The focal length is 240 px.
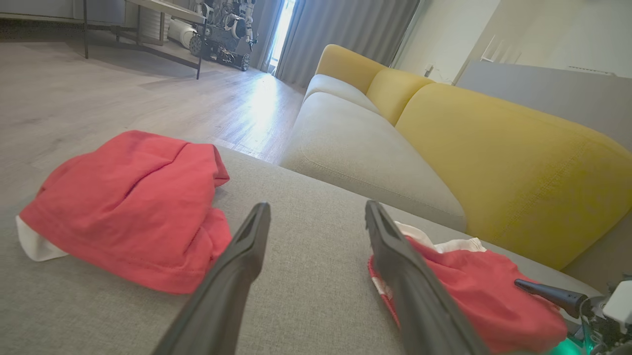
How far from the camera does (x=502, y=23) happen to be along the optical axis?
148.2 cm

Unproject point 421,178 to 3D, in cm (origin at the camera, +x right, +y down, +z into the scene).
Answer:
(32.4, -3.1, 73.5)

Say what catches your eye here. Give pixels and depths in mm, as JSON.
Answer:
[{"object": "sofa", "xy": [494, 162], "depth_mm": 727}]

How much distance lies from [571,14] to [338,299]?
2031 mm

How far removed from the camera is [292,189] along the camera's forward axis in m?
0.381

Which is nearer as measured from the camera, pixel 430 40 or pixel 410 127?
pixel 410 127

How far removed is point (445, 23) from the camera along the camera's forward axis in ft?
6.824

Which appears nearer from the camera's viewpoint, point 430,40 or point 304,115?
point 304,115

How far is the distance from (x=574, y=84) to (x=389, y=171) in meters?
0.887

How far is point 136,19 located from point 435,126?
108.46 inches

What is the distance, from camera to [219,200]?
0.293 m

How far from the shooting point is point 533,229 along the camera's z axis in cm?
62.4

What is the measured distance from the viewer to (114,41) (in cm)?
201.8

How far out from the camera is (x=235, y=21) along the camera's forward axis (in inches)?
109.99

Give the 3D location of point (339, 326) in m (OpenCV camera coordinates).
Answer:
(0.021, 0.123, 0.211)

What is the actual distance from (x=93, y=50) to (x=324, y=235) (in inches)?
92.07

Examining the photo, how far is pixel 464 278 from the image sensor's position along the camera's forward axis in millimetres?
259

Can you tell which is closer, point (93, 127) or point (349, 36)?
point (93, 127)
